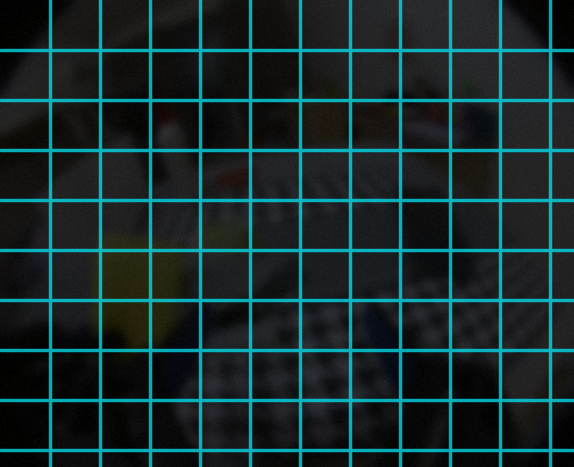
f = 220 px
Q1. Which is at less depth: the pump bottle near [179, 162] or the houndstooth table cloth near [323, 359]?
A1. the houndstooth table cloth

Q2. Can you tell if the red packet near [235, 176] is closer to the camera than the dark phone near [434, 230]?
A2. no

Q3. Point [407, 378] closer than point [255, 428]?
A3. yes

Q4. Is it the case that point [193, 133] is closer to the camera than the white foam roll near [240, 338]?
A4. no

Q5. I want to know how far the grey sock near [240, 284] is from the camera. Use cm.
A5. 17.3 cm

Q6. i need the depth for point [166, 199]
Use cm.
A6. 39.5 cm

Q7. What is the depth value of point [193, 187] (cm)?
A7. 34.4 cm

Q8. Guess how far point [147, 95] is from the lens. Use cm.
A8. 211.7 cm

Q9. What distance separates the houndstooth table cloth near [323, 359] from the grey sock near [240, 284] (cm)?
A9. 8.7 cm

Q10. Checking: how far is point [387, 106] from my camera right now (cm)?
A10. 96.6 cm

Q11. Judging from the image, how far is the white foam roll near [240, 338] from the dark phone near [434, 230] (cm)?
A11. 22.0 cm

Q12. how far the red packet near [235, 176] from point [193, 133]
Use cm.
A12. 379.0 cm

